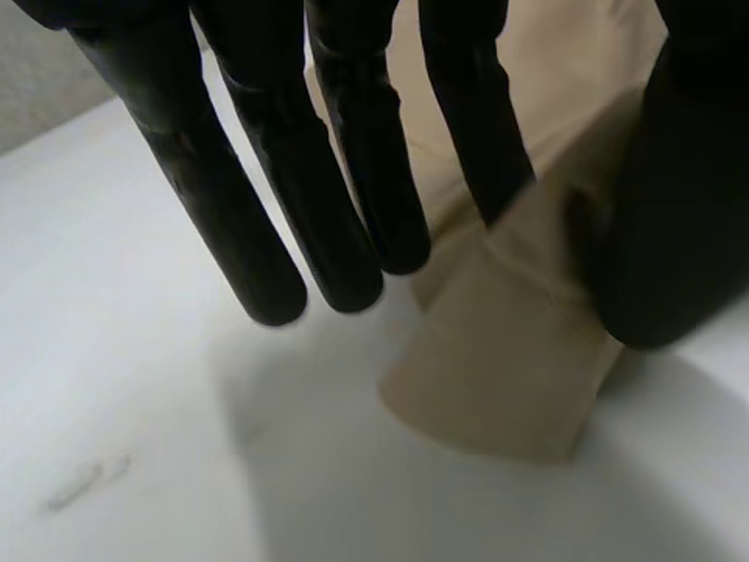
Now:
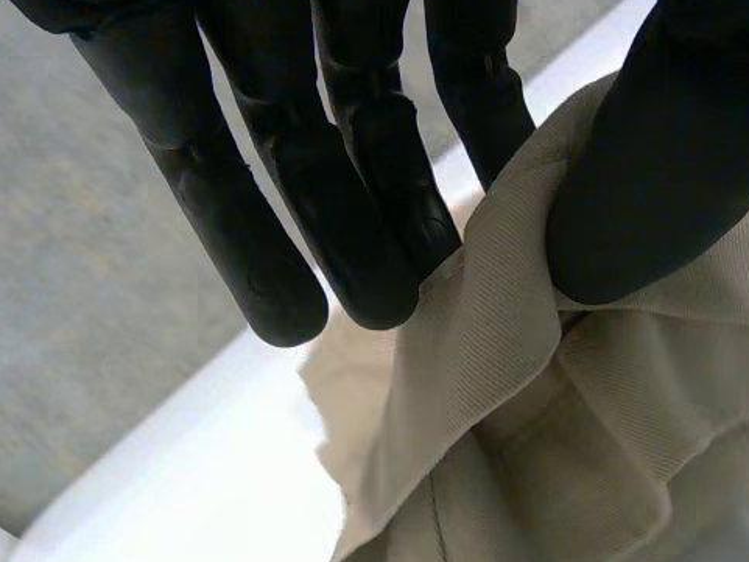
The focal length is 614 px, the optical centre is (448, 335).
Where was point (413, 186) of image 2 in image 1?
moved
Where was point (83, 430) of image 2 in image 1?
out of view
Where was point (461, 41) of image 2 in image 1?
moved
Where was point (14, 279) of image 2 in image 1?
out of view
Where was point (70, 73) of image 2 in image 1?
out of view
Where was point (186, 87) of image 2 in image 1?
on the gripper
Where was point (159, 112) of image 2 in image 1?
on the gripper
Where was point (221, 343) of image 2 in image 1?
[91, 102]
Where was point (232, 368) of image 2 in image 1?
[100, 124]
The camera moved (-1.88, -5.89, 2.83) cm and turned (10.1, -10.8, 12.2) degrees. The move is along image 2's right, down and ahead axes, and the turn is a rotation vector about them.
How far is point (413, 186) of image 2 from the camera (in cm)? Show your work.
Same point in image 1: it moved, so can't triangulate
Depth by eye ≈ 13.2 cm
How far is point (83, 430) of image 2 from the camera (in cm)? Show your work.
Same point in image 1: out of view, so can't triangulate
Depth by eye ≈ 62.6 cm
